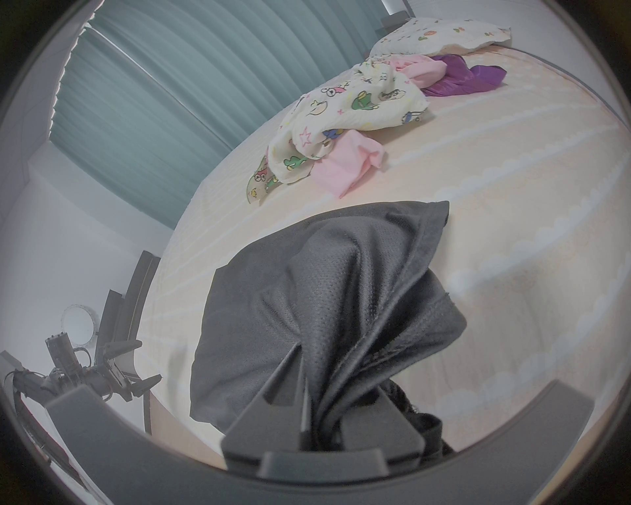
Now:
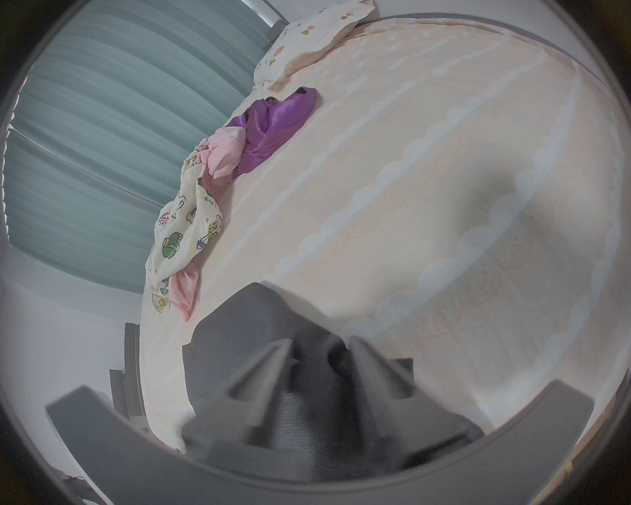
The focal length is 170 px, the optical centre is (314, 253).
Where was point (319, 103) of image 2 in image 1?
[503, 83]
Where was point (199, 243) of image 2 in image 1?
[407, 114]
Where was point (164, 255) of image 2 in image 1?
[353, 106]
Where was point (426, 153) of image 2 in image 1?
out of view
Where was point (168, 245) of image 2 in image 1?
[364, 98]
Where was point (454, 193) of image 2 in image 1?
out of view
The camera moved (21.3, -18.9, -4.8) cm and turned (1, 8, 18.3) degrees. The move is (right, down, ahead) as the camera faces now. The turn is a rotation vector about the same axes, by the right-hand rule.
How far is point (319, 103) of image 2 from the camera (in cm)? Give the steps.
Match in image 1: (503, 83)
Lens distortion: too large to triangulate
Estimated depth ≈ 20.9 cm
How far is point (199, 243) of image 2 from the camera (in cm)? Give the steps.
Match in image 1: (407, 114)
Lens distortion: too large to triangulate
Estimated depth ≈ 23.1 cm
